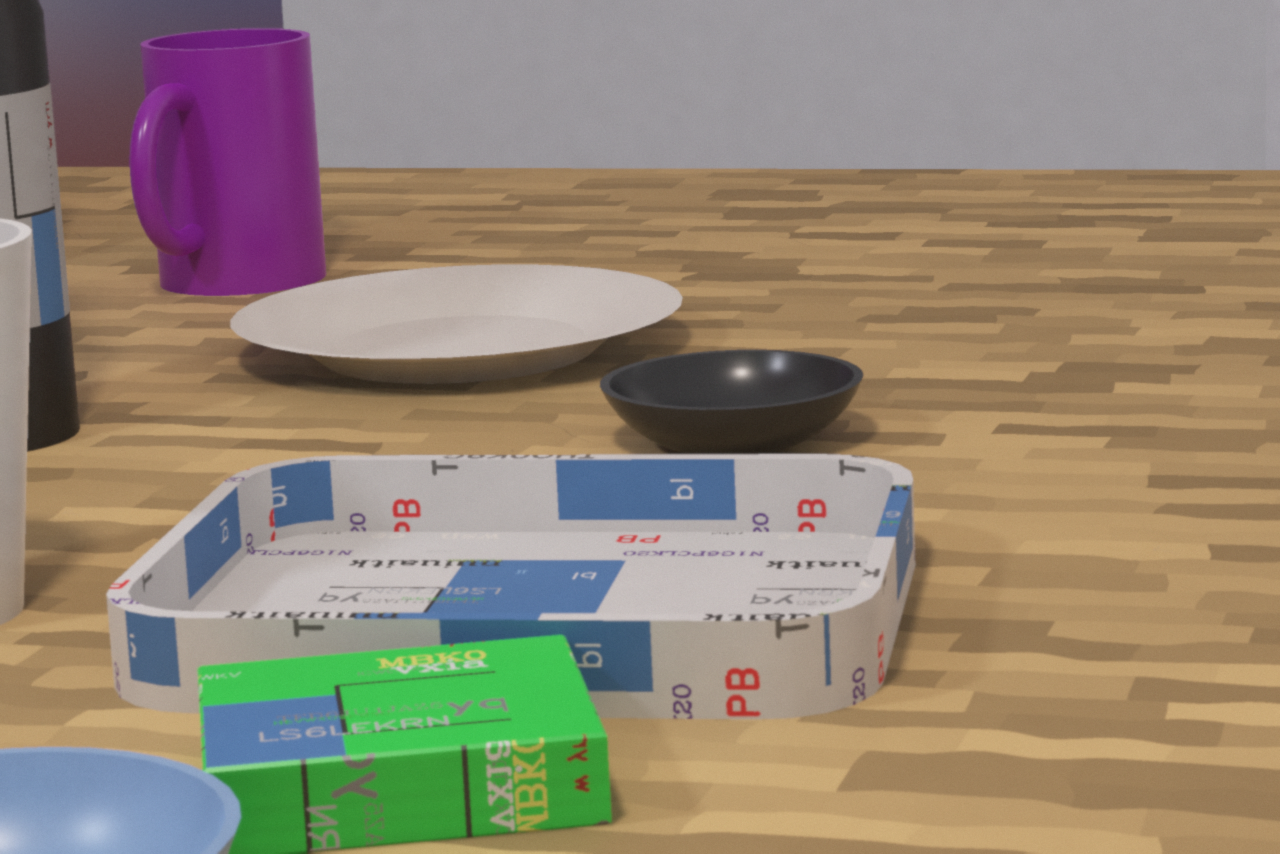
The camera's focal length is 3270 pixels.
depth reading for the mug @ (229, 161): 1276 millimetres
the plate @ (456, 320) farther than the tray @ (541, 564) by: 315 millimetres
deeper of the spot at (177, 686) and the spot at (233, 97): the spot at (233, 97)
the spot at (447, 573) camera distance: 883 millimetres
